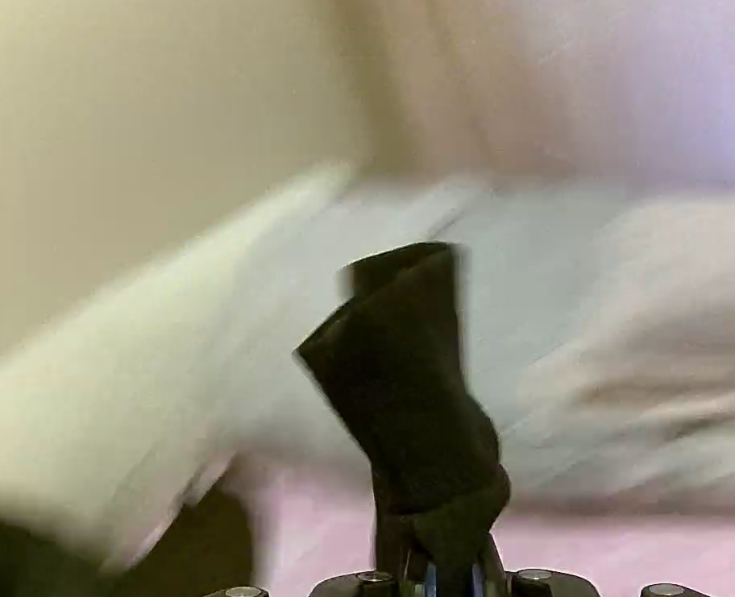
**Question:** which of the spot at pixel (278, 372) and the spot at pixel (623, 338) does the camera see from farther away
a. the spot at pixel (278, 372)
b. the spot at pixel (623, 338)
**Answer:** a. the spot at pixel (278, 372)

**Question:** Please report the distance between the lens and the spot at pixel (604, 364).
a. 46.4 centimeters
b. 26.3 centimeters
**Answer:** a. 46.4 centimeters

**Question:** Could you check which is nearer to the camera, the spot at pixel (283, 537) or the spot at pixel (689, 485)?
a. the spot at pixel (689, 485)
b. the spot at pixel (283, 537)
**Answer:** a. the spot at pixel (689, 485)

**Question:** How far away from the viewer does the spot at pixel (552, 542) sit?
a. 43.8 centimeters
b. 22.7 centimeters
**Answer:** a. 43.8 centimeters

